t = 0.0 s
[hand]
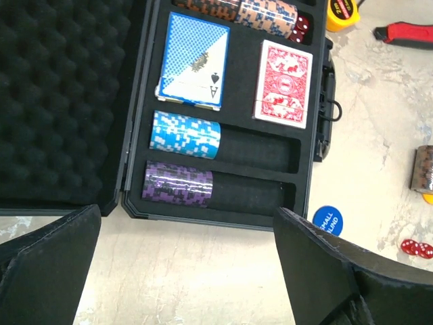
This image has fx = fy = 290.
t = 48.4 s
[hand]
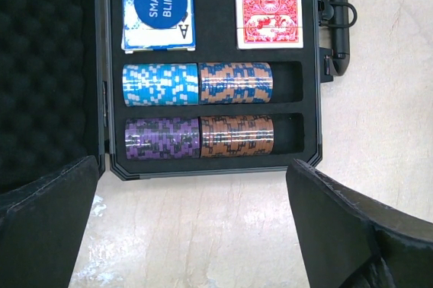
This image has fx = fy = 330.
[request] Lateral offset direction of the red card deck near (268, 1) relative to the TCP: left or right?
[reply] right
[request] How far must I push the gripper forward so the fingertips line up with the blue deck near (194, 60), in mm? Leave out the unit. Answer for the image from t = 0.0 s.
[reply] 199
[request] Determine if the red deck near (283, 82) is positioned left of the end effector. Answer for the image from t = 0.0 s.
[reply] No
